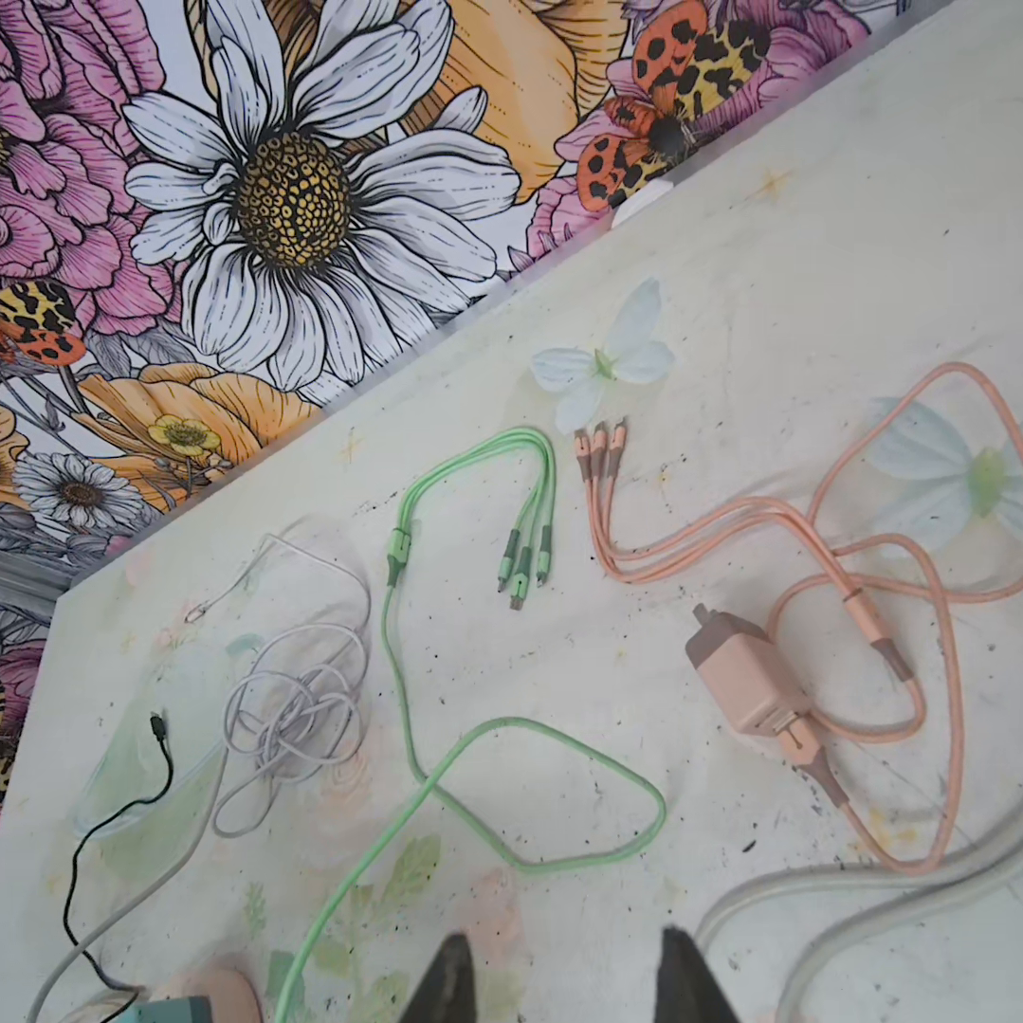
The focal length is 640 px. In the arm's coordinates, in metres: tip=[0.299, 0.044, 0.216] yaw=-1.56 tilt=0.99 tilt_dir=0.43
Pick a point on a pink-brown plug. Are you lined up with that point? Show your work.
Pink-brown plug: at (749, 686)
Spot straight below the gripper: (837, 919)
Offset right in the image ≈ -0.015 m
Offset up in the image ≈ 0.083 m
Image right, in the arm's axes = (cos(yaw), sin(yaw)) = (cos(-1.56), sin(-1.56)) = (0.011, -1.000)
Image up, in the arm's axes = (-sin(yaw), cos(yaw)) = (1.000, 0.011)
Move = offset right × image right + offset up × image up = -0.015 × (0.011, -1.000) + 0.083 × (1.000, 0.011) = (0.083, 0.016) m
New position = tip + move = (0.299, 0.044) + (0.083, 0.016) = (0.382, 0.060) m
Length of the move = √(0.083² + 0.016²) = 0.085 m
Lined up (within 0.02 m)? 0.085 ≥ 0.02, so no
